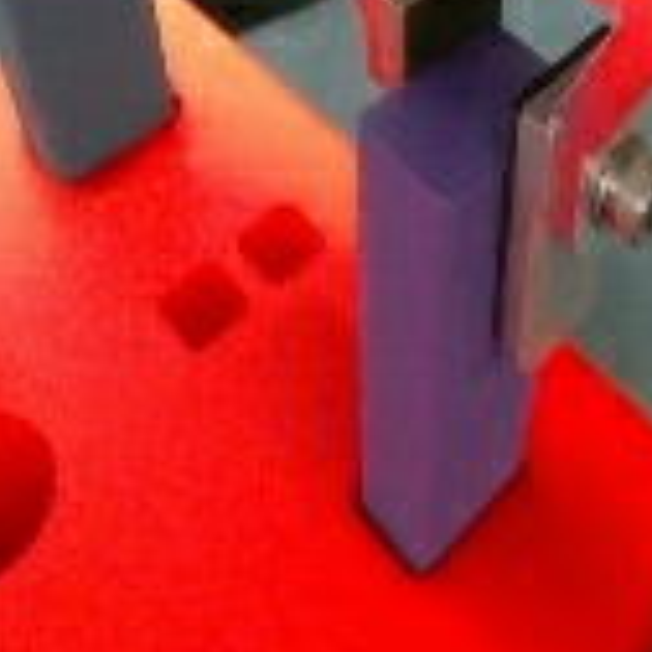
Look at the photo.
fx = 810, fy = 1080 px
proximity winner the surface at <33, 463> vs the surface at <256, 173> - The surface at <33, 463>.
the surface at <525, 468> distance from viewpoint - 7 inches.
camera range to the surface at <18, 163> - 10 inches.
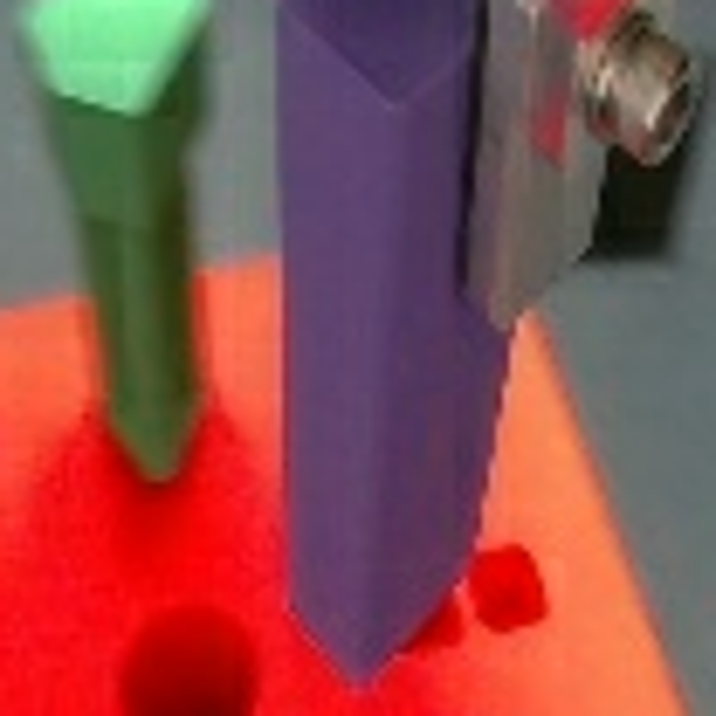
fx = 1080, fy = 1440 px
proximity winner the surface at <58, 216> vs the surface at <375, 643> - The surface at <375, 643>.
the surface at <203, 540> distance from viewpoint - 12 inches.
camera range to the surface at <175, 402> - 12 inches.
